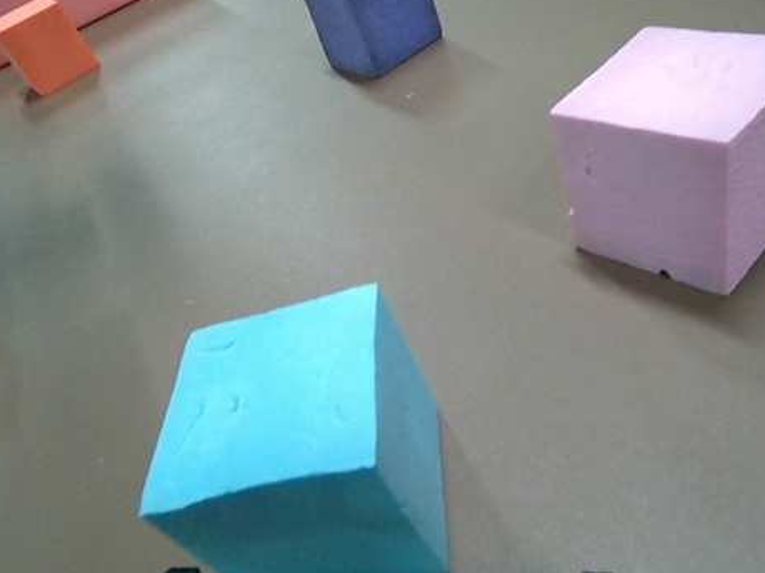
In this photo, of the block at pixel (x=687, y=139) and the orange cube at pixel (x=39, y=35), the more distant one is the orange cube.
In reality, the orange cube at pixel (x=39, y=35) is 6.4 cm wide.
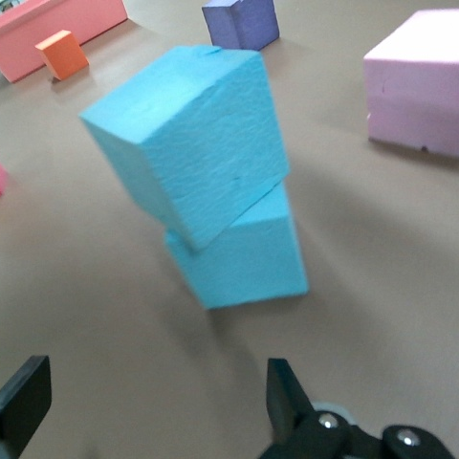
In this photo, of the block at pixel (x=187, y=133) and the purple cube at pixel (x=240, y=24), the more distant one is the purple cube.
